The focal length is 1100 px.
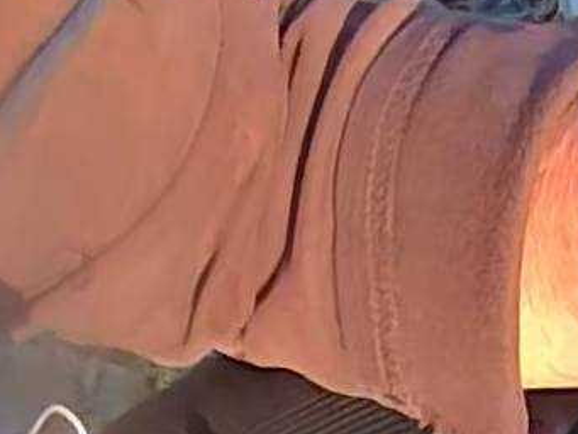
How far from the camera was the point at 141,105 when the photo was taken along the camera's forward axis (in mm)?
243

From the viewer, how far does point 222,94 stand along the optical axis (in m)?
0.253

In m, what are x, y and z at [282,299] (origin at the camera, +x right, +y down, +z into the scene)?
(-0.002, 0.020, 0.272)

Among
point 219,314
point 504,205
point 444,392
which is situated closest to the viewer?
point 504,205

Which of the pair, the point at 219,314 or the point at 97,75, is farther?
the point at 219,314

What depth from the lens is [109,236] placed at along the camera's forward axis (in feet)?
0.840

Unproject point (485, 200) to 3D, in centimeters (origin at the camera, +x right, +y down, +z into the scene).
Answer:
(4.0, -0.3, 22.1)

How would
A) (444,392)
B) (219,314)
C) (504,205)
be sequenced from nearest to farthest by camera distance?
(504,205)
(444,392)
(219,314)

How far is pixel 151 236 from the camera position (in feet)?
0.858

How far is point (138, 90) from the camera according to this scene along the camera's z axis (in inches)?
9.47

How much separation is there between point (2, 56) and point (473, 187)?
0.094 meters

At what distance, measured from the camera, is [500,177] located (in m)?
0.218

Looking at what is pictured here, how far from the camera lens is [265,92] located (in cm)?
25.4

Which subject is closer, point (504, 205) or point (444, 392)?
point (504, 205)

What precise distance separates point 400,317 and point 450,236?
26 millimetres

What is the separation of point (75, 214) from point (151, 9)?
0.156 ft

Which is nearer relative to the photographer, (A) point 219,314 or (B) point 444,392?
(B) point 444,392

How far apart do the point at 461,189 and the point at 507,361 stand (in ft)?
0.123

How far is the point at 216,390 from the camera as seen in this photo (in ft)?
1.020

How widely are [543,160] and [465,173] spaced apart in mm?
18

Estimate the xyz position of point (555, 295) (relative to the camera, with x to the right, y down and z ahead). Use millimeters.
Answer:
(54, 16, 219)

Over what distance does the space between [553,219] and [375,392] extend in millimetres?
73

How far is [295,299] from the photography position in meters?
0.268
